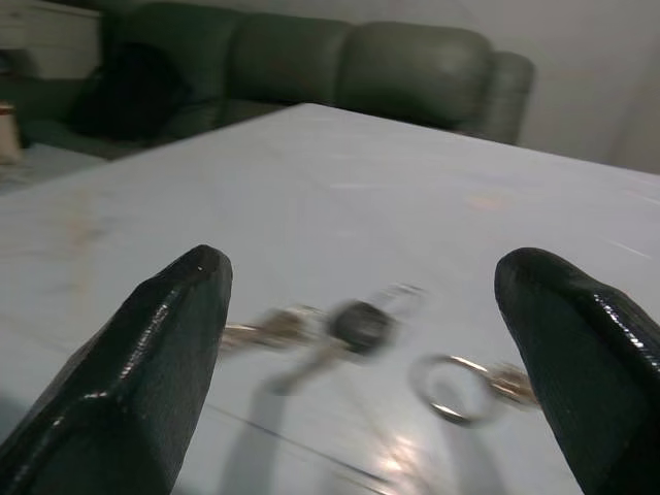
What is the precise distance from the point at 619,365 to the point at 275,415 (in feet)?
0.483

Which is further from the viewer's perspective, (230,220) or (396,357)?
(230,220)

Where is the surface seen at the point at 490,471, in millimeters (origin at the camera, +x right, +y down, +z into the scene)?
(65, 94, 169)

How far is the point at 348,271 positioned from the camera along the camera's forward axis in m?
0.294

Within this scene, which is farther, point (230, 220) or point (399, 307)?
point (230, 220)

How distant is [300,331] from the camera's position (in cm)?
22.8

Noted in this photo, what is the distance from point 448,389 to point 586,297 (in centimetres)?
14.9

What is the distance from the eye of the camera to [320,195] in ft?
1.384

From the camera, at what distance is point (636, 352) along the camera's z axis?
62 millimetres

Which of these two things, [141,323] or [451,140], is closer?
[141,323]

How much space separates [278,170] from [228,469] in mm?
359

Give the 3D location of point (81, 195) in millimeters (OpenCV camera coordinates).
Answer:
(-207, -38, 350)

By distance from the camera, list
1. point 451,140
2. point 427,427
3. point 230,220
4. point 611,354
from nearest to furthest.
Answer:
point 611,354
point 427,427
point 230,220
point 451,140

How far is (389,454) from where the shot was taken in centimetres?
17.1

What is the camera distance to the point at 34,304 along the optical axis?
0.224 meters

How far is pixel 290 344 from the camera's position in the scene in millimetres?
219

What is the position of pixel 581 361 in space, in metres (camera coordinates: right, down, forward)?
(0.043, 0.021, 0.071)

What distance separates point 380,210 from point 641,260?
0.790ft

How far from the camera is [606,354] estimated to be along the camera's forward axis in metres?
0.065

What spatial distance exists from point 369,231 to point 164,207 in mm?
173

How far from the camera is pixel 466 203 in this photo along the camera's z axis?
45.7cm

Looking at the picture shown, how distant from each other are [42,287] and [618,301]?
0.271 metres

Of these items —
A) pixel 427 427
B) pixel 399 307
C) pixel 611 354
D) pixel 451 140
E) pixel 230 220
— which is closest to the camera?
pixel 611 354
